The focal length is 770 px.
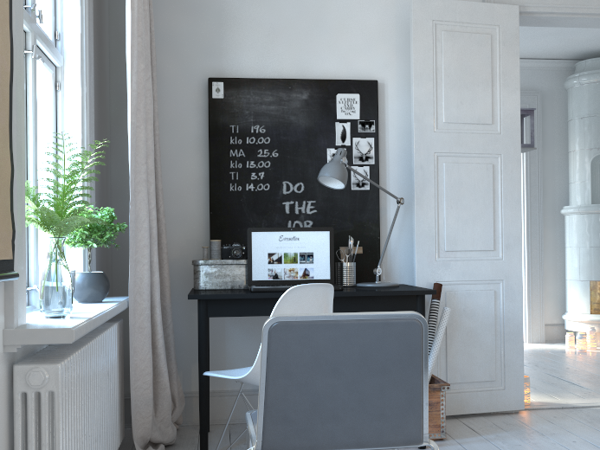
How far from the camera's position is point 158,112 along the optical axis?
4.27 meters

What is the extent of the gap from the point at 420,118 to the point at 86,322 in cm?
249

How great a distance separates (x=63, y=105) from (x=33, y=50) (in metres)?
0.57

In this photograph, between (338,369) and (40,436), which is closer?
(338,369)

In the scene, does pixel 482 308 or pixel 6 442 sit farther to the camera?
pixel 482 308

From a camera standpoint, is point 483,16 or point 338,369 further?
point 483,16

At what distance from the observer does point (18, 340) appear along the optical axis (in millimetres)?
2087

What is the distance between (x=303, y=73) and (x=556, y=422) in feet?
7.81

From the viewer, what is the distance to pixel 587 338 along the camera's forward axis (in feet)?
22.9

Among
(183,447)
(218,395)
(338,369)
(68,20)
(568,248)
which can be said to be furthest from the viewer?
(568,248)

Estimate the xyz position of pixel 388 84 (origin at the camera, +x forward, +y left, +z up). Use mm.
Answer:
(4411, -506, 805)

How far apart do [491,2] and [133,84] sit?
2.24m

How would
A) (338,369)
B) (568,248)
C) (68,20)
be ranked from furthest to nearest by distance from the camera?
(568,248)
(68,20)
(338,369)

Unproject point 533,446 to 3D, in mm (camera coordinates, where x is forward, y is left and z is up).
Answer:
(3635, -1121, -1061)

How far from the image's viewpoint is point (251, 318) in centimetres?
428

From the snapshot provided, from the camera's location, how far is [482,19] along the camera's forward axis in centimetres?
437

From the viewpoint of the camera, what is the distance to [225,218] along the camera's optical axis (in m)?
4.23

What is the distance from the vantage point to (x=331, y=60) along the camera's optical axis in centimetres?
438

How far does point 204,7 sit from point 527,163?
434 centimetres

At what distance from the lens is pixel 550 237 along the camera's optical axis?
7645 mm

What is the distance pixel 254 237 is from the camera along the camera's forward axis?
12.8ft

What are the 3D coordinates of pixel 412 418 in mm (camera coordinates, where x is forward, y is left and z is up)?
(1990, -294, -506)

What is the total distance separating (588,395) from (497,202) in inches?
58.6
